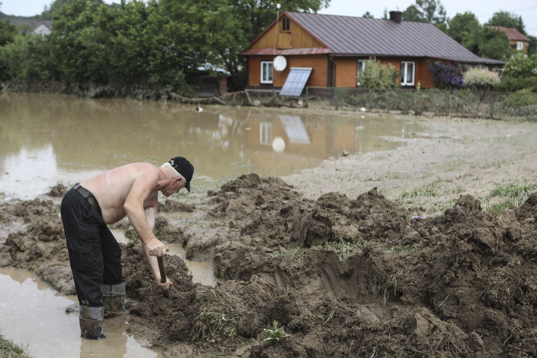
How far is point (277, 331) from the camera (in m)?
4.043
